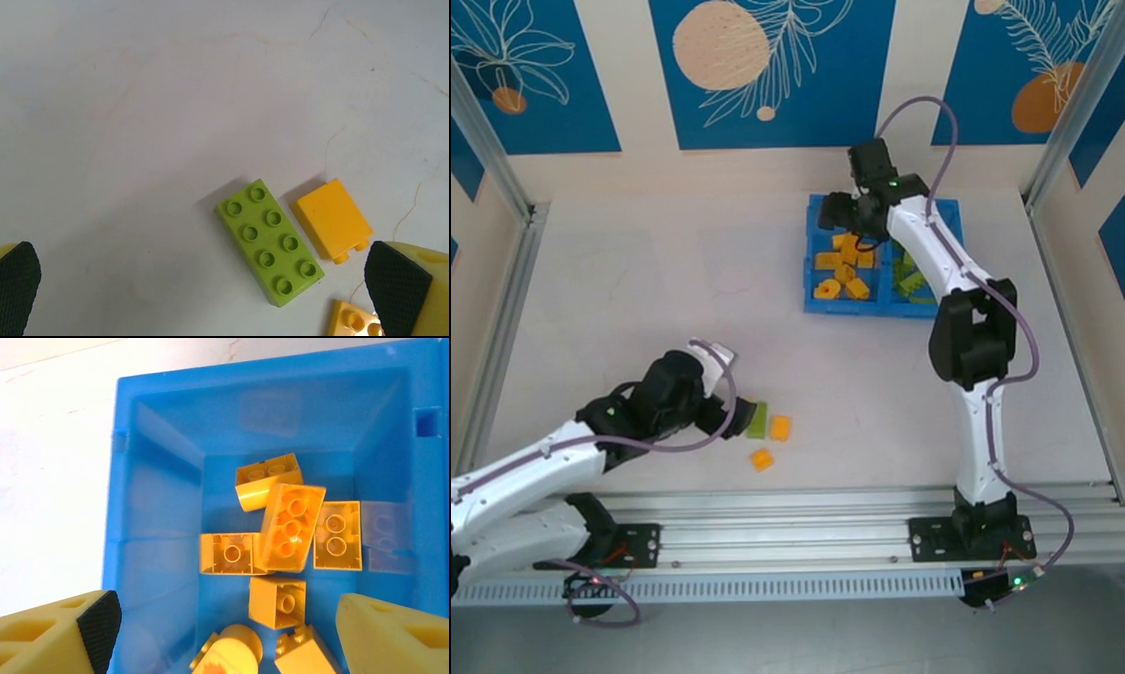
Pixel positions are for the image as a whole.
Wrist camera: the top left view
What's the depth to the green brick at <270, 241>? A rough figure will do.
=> 187 mm
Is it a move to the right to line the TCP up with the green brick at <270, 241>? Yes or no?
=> Yes
